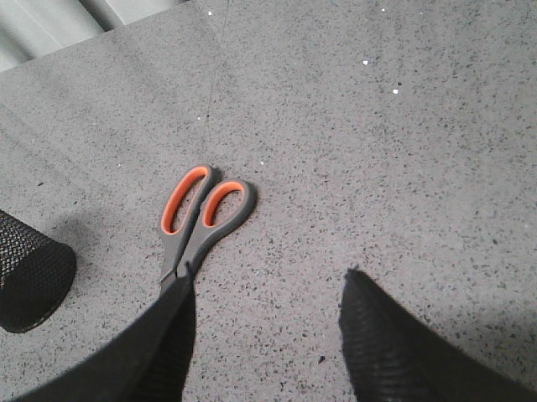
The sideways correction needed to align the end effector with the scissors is 0.062 m left.
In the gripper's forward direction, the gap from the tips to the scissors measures 0.183 m.
